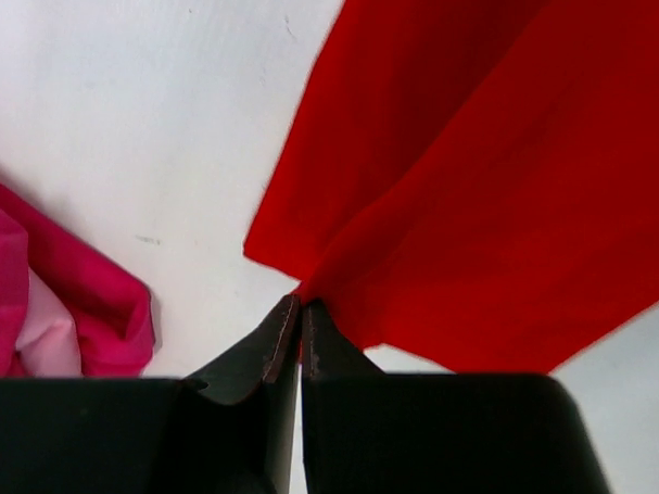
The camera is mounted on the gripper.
- range the pink t-shirt located at <63, 304> to pixel <91, 45>: 0.16 meters
- distance camera to the pink t-shirt located at <63, 304>: 0.26 meters
- range to pixel <641, 122>: 0.15 meters
- pixel <91, 45> z-depth: 0.19 meters
- depth difference (pixel <36, 282> farther than pixel <539, 55>): 0.10 meters
- pixel <45, 86> camera distance: 0.21 meters
